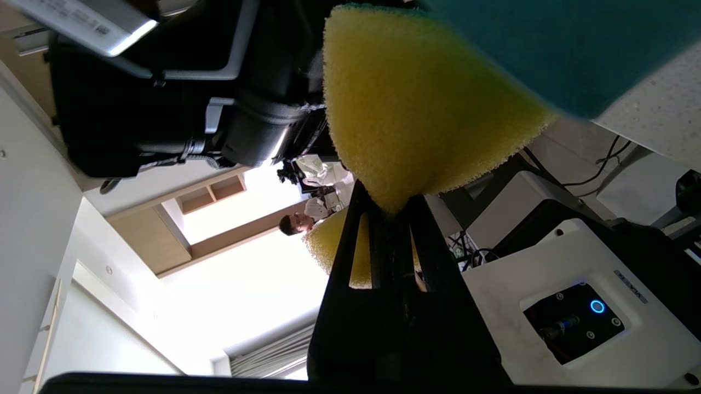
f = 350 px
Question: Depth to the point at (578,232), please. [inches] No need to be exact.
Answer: 16

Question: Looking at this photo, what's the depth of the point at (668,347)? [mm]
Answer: 325

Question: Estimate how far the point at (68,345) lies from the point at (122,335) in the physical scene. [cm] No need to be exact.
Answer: 66

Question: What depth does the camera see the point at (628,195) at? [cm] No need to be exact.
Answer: 100

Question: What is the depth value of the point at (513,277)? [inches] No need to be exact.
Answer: 12

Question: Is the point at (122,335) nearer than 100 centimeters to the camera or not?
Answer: No.

